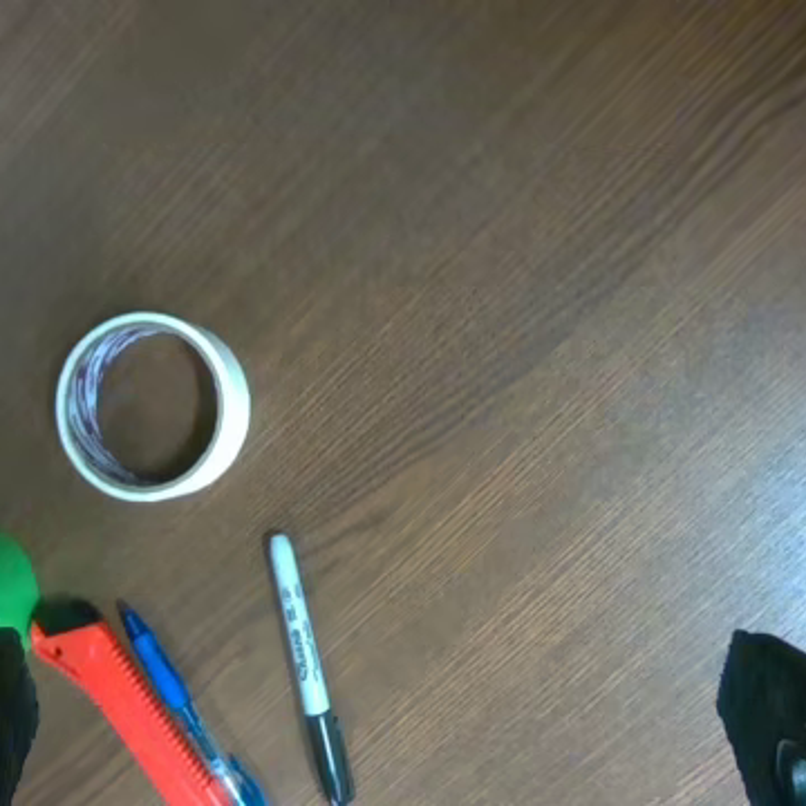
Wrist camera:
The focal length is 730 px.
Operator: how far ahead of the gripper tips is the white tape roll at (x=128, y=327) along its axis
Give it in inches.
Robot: 10.4 inches
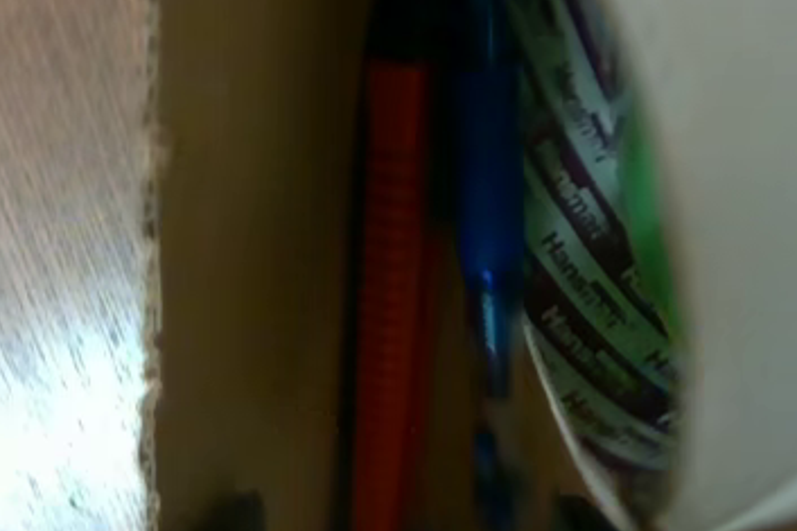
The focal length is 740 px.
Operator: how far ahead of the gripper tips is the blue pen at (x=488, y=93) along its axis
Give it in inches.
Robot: 2.5 inches
